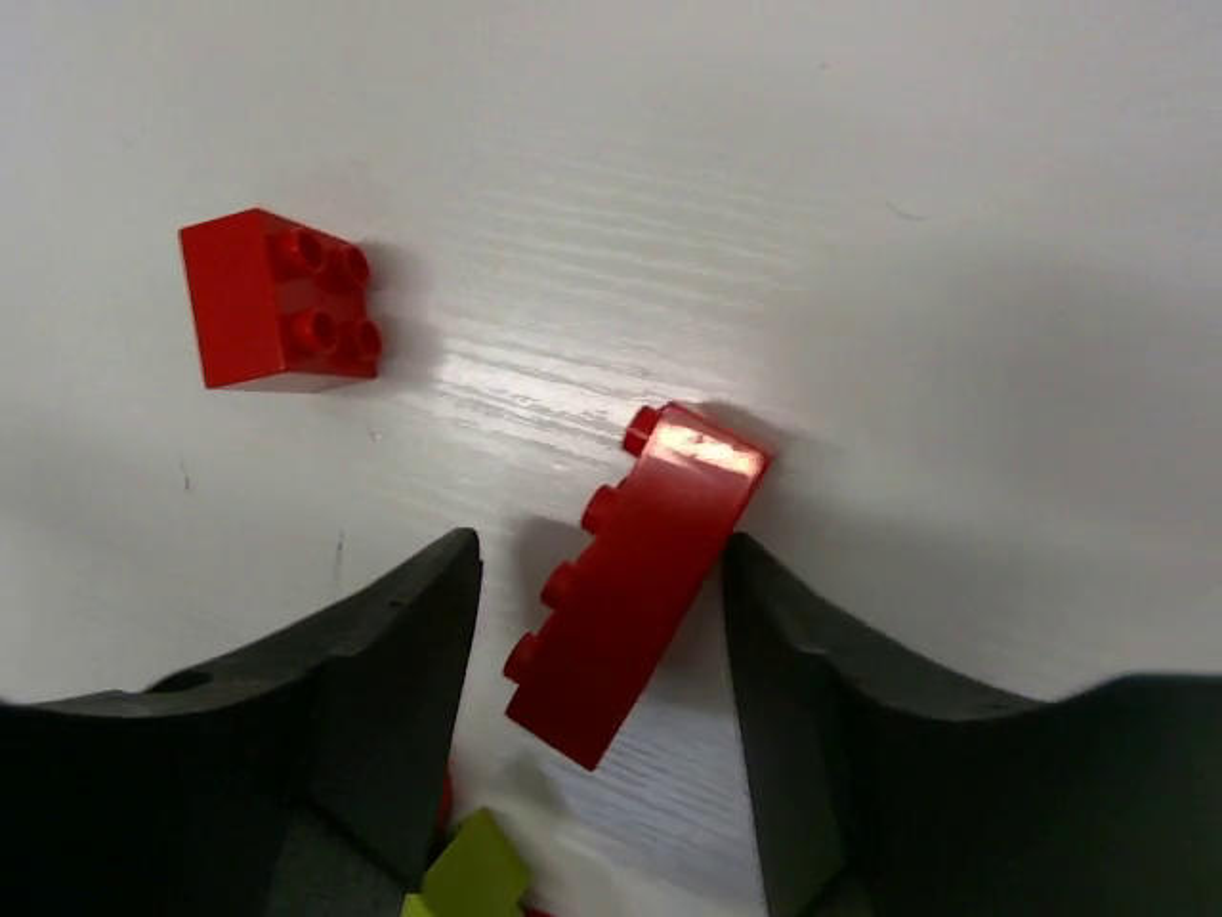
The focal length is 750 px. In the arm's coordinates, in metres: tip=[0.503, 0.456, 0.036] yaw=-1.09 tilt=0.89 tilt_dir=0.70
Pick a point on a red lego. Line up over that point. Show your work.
Red lego: pixel (659, 526)
Going straight down, the gripper lands at: (598, 549)
Error right in the picture ≈ 0.018 m
Error up in the picture ≈ 0.008 m
Picture right, in the arm's axes = (cos(yaw), sin(yaw)) = (cos(-1.09), sin(-1.09)) = (0.462, -0.887)
Picture up, in the arm's axes = (-sin(yaw), cos(yaw)) = (0.887, 0.462)
Move = error right × picture right + error up × picture up = 0.018 × (0.462, -0.887) + 0.008 × (0.887, 0.462) = (0.015, -0.012) m
Target = tip + move = (0.503, 0.456) + (0.015, -0.012) = (0.518, 0.444) m
Length of the move = √(0.015² + (-0.012)²) = 0.019 m
Lined up before moving (within 0.02 m)? 0.019 < 0.02, so yes
